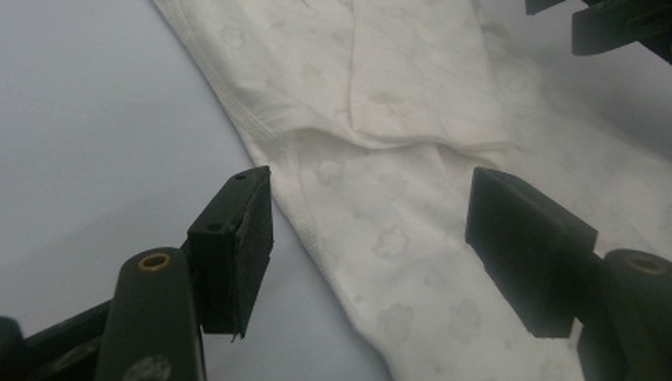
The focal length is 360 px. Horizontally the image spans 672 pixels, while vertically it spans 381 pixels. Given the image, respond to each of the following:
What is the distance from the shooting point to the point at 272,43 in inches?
7.82

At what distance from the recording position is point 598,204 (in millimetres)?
211

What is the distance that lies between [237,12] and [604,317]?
0.697 ft

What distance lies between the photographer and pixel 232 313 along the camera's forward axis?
7.3 centimetres

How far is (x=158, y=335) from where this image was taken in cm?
5.2

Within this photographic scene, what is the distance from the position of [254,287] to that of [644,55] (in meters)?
0.433

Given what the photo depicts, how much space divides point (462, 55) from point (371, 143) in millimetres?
116

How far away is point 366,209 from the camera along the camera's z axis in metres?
0.163

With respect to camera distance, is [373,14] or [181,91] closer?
[181,91]

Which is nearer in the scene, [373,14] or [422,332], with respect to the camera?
[422,332]

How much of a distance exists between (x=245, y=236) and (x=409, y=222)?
0.342 feet

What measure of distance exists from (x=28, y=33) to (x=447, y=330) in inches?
8.79

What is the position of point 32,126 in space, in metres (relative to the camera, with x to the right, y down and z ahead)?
(-0.119, -0.025, 0.139)

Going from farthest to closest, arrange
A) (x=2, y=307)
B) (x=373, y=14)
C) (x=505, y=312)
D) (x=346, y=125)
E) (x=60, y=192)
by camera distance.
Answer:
1. (x=373, y=14)
2. (x=346, y=125)
3. (x=505, y=312)
4. (x=60, y=192)
5. (x=2, y=307)

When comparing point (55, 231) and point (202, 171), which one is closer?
point (55, 231)

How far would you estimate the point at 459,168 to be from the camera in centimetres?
18.7

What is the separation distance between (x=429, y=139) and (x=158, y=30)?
15.0 cm

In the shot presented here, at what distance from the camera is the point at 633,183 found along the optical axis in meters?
0.226

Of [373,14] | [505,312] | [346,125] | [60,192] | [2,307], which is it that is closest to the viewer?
[2,307]

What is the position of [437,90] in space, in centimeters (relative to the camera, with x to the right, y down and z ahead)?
(6.1, -6.0, 21.5)

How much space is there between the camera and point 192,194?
14.4 cm

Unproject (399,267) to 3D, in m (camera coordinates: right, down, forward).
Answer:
(0.027, 0.033, 0.153)

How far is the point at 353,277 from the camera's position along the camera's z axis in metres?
0.145
